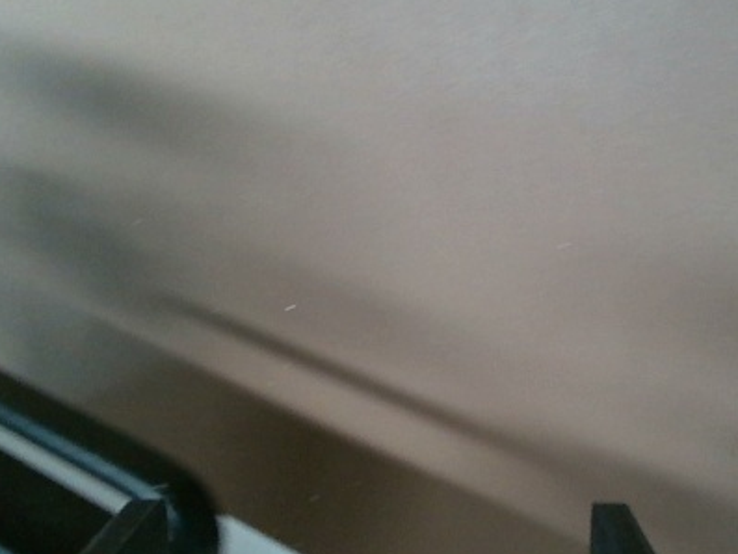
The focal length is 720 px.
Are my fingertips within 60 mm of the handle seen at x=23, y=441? nope
